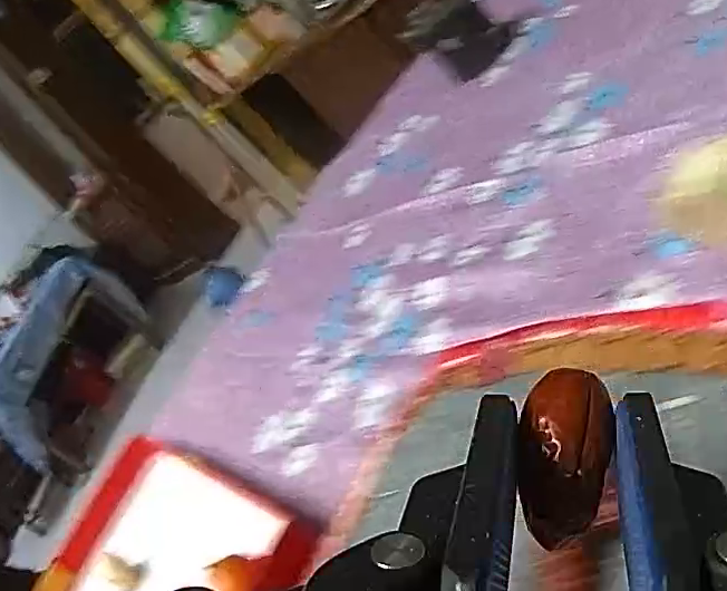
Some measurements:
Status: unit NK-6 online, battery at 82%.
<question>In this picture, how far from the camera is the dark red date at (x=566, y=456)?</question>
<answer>Roughly 0.112 metres.</answer>
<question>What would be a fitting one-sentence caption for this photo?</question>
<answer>A gripper holds a shiny reddish-brown item above a table with a floral cloth.</answer>
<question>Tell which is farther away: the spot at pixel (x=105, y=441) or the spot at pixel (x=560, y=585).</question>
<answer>The spot at pixel (x=105, y=441).</answer>
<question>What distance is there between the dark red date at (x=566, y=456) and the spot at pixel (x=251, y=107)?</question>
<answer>Roughly 2.278 metres.</answer>
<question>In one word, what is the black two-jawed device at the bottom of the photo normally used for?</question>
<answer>Gripping</answer>
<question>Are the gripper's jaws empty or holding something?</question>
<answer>The jaws are holding something between them.</answer>
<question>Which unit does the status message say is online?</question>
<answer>The status message says unit NK-6 is online.</answer>
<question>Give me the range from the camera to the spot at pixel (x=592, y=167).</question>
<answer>Roughly 0.318 metres.</answer>
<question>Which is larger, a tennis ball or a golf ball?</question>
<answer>A tennis ball is larger than a golf ball.</answer>
